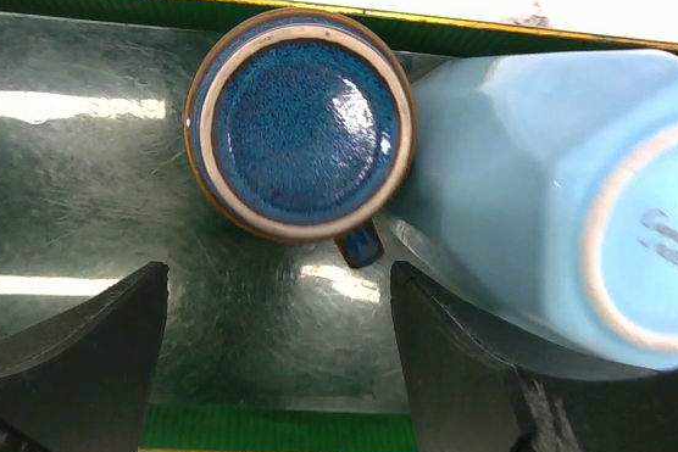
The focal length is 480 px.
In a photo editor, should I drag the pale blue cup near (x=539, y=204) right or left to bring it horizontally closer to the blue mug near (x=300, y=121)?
left
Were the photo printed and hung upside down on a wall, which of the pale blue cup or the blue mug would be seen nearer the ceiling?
the pale blue cup
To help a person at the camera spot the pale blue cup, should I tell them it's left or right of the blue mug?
right
